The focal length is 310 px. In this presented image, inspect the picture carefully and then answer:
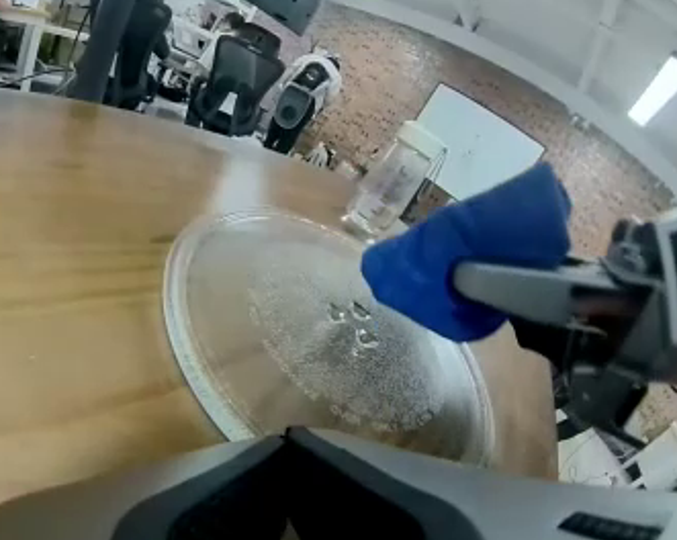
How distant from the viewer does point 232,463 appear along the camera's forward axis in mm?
77

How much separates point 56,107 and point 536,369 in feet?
2.330

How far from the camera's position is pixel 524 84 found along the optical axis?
3.164 meters

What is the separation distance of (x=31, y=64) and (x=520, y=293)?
2.423m

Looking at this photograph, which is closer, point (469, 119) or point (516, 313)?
point (516, 313)

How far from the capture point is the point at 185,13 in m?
2.250

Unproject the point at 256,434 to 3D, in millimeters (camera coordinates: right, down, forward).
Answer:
(-29, 63, 104)

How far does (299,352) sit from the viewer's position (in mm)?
158

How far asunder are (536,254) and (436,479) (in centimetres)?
16.0

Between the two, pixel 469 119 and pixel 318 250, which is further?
pixel 469 119

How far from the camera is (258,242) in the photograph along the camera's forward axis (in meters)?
0.216

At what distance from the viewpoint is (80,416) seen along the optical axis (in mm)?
73

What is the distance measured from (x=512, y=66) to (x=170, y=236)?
4.417 m

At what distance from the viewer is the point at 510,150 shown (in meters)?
2.738

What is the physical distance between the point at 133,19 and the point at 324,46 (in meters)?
3.333

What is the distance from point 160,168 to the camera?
0.785 ft

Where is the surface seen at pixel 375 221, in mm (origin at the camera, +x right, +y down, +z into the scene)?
(53, -68, 441)

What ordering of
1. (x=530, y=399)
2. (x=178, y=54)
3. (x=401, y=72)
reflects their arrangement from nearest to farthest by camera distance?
(x=530, y=399), (x=178, y=54), (x=401, y=72)

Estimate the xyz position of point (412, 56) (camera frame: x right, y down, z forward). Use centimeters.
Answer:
(100.3, -268.6, 353.1)

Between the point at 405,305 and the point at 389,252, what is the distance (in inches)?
1.61

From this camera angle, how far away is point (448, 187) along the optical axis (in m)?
2.971

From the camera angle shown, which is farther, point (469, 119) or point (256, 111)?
point (469, 119)

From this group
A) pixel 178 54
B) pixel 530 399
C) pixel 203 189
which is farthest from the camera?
pixel 178 54
